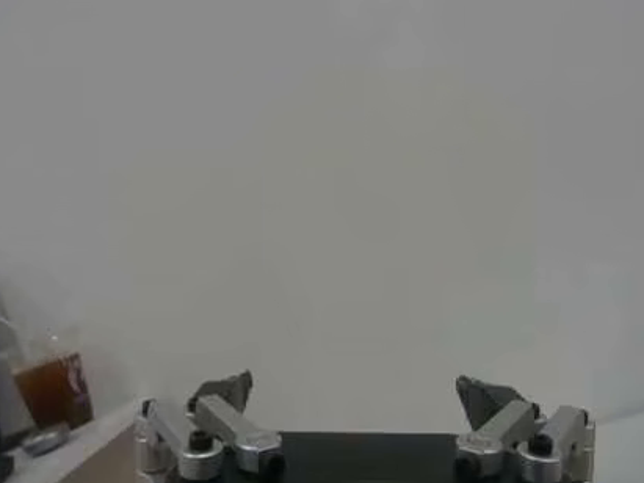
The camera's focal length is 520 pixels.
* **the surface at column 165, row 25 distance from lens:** 686 millimetres.
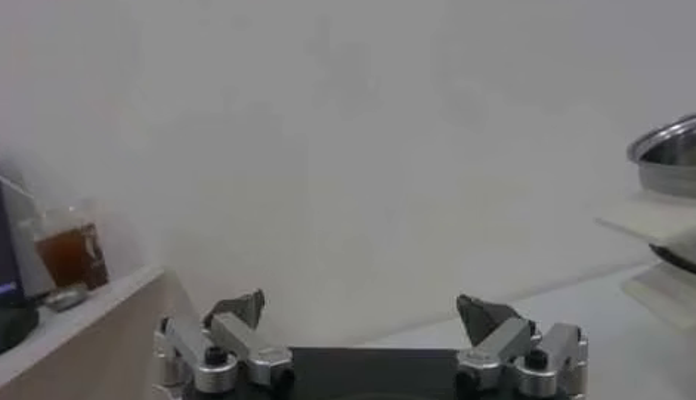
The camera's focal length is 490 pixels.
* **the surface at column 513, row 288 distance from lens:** 709 millimetres.
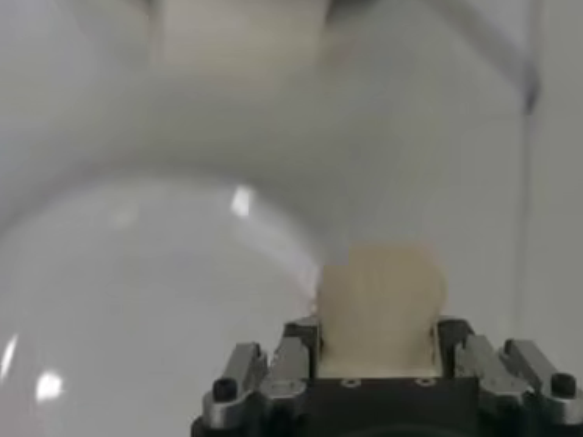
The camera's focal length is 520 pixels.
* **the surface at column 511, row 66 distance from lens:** 513 millimetres.
